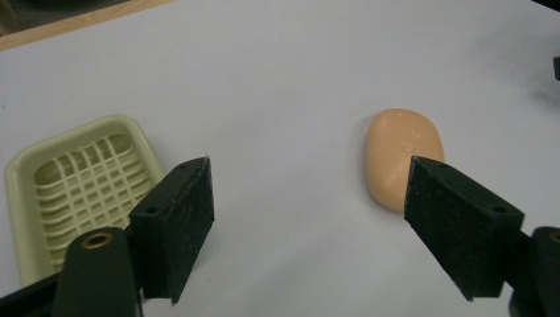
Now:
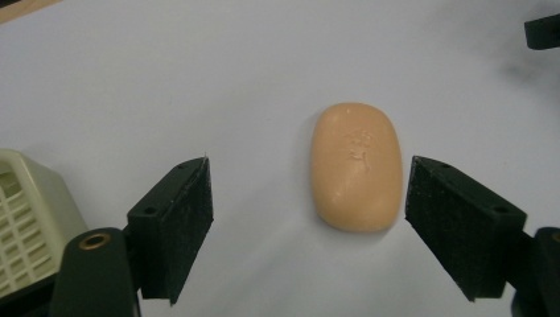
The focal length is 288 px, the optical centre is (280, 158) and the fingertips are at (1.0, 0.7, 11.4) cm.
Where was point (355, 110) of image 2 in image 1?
[406, 114]
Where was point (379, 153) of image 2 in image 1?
[426, 149]
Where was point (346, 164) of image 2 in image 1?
[399, 155]
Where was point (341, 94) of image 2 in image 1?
[389, 103]
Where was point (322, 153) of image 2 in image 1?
[378, 145]
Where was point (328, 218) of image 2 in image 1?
[381, 199]
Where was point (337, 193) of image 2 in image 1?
[391, 177]
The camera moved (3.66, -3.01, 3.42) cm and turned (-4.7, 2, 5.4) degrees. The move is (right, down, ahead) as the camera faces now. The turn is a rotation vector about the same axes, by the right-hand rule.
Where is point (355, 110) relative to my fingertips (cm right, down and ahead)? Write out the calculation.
Same point in image 1: (406, 114)
Lens distortion: small
Without the rotation = (406, 114) rotated by (4.7, -2, -5.4) degrees = (391, 79)
Disparity in x = 391 - 355 = 36 px
Pixels from centre = 391 - 280 = 111 px
Depth = (focal length × move right - pixels from centre × move ahead) / disparity = (288 × 3.66 - 111 × 3.42) / 36 = (1054.08 - 379.62) / 36 = 674.46 / 36 = 18.7 cm
Right of the camera = (x - centre x) × depth / focal length = (355 - 280) × 18.7 / 288 = 4.9 cm
Down from the camera = (y - centre y) × depth / focal length = (110 - 158) × 18.7 / 288 = -3.1 cm
From the fingertips = (right, down, depth) - fingertips = (4.9, -3.1, 18.7) - (1.0, 0.7, 11.4) = (3.9, -3.8, 7.3) cm
Would closing now pinch that exact spot? no
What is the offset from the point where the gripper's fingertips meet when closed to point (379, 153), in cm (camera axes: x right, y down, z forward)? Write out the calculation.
Same point in image 1: (426, 149)
Lens distortion: small
Without the rotation = (426, 149) rotated by (4.7, -2, -5.4) degrees = (412, 112)
Disparity in y = 112 - 153 = -41 px
Pixels from centre = 112 - 158 = -46 px
Depth = (focal length × move down - pixels from centre × move ahead) / disparity = (288 × (-3.01) - (-46) × 3.42) / (-41) = (-866.88 - (-157.32)) / (-41) = -709.56 / (-41) = 17.3 cm
Right of the camera = (x - centre x) × depth / focal length = (379 - 280) × 17.3 / 288 = 5.9 cm
Down from the camera = (y - centre y) × depth / focal length = (153 - 158) × 17.3 / 288 = -0.3 cm
From the fingertips = (right, down, depth) - fingertips = (5.9, -0.3, 17.3) - (1.0, 0.7, 11.4) = (4.9, -1.0, 5.9) cm
Would closing now pinch that exact spot? no
